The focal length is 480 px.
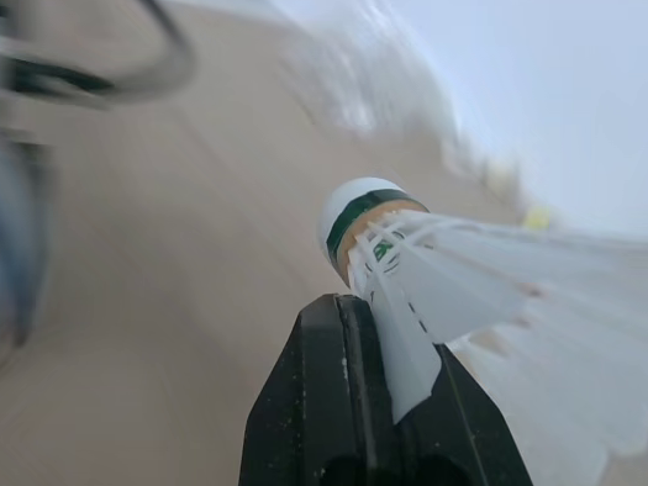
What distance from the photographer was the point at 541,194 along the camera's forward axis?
1.957 feet

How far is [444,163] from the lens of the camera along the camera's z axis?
1.983 ft

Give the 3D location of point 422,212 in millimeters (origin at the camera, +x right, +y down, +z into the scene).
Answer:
(22, -7, 107)

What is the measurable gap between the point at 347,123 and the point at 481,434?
1.625ft

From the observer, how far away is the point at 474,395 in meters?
0.064

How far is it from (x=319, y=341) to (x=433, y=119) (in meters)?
0.609

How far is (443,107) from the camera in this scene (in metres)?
0.642

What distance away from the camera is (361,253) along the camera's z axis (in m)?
0.096

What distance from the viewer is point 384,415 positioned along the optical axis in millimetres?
61

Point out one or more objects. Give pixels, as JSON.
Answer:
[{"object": "shuttlecock", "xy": [436, 275]}]

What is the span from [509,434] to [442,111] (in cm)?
62.4

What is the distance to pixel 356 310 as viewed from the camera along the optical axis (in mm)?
75

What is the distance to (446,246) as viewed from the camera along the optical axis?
9.4cm

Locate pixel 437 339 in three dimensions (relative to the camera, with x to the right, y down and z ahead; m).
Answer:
(0.017, 0.014, 0.071)
